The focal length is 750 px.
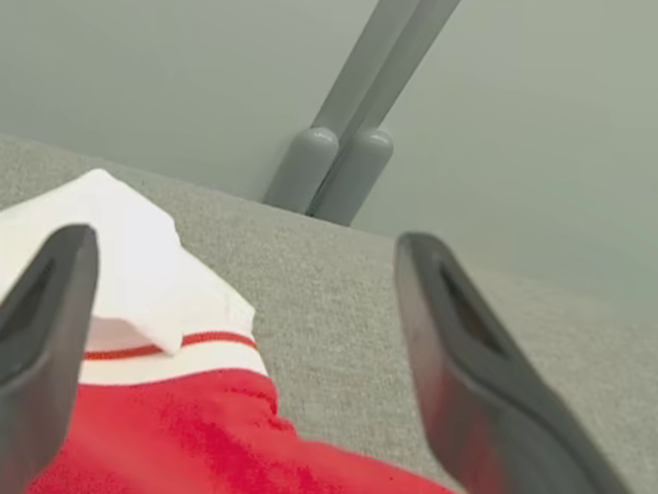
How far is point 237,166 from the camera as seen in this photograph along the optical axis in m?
0.659

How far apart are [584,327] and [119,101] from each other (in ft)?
1.337

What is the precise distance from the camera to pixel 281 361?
22.4 cm

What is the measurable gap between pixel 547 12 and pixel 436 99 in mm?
110

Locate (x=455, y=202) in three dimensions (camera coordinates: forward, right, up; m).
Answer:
(0.762, 0.124, 0.045)

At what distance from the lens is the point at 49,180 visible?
9.21 inches

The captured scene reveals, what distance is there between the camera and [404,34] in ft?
1.979

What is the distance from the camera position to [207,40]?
1.838ft

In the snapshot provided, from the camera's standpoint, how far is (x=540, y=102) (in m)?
0.684

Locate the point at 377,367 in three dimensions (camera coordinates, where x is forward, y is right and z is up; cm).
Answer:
(24.1, 1.5, -3.8)

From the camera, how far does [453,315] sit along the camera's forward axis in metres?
0.091

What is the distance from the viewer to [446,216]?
77.6 centimetres

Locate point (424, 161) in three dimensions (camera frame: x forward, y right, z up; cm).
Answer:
(71.5, 8.9, 8.1)

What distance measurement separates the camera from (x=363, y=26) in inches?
22.91

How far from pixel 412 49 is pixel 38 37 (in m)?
0.298

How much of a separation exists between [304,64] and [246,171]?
118mm

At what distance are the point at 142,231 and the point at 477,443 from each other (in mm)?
159
